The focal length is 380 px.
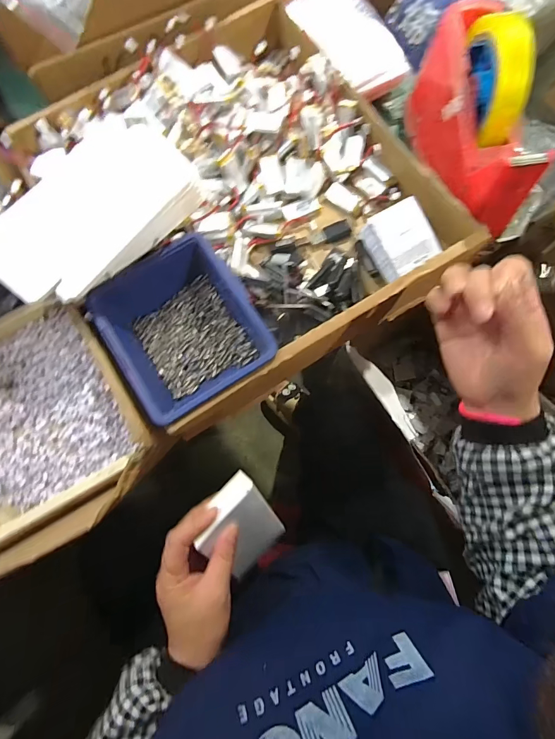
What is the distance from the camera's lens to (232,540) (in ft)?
1.122

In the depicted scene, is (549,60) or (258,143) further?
(549,60)

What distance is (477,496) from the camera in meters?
0.331

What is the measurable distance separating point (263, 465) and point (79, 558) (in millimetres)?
541

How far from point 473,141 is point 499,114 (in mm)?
27

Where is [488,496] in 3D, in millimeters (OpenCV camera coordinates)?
(178, 107, 324)

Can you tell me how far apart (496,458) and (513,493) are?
37 mm

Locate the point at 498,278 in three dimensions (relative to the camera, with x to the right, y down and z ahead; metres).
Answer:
(0.148, -0.061, 0.258)

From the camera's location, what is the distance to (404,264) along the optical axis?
1.258 ft

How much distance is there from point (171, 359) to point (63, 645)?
0.544 meters

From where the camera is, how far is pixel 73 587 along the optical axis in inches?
24.51

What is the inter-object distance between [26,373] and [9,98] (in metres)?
0.380

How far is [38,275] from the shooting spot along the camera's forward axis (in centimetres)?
31.3

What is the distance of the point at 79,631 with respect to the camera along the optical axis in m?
0.627

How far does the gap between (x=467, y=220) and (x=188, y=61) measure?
1.160 feet

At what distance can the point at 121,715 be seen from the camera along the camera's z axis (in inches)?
11.13

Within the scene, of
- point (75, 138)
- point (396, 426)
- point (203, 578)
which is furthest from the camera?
point (396, 426)

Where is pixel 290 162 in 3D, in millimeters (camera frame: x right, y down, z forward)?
(14, -222, 411)

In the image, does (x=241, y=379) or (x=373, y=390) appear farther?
(x=373, y=390)

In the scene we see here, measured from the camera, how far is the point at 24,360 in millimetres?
380

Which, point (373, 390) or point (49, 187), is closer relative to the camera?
point (49, 187)

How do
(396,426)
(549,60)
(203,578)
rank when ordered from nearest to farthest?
(203,578)
(396,426)
(549,60)

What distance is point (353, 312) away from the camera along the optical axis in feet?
1.112
